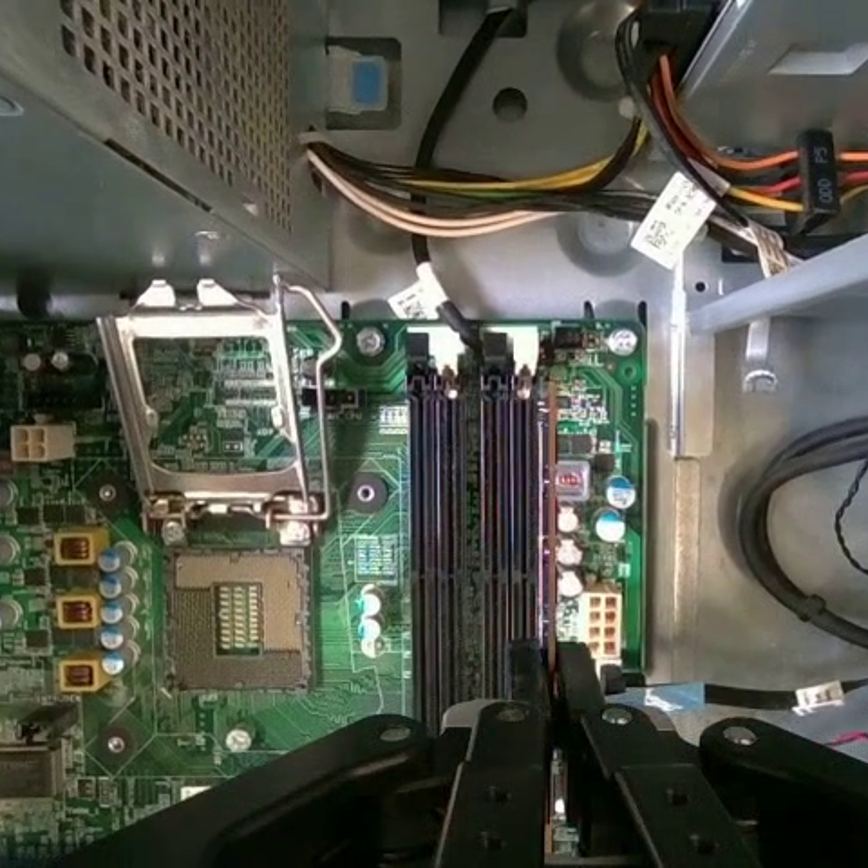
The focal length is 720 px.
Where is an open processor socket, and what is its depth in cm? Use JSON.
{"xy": [237, 615], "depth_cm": 20.6}
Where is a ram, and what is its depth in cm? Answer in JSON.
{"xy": [541, 525], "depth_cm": 20.1}
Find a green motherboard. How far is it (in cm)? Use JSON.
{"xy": [245, 452], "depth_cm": 20.4}
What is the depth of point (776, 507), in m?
0.223
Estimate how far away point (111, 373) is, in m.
0.181
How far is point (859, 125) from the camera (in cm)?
17.9
